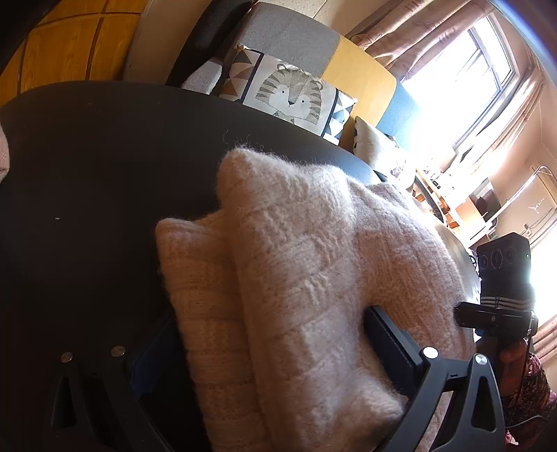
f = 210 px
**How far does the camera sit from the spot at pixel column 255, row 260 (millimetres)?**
82 mm

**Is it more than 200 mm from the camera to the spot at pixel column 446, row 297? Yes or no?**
No

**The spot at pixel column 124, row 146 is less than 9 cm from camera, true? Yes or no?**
No

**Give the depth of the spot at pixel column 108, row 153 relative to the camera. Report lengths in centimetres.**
14.5 cm

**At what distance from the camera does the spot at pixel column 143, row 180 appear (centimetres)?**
15.1 cm

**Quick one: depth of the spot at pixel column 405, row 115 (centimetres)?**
83.3 cm

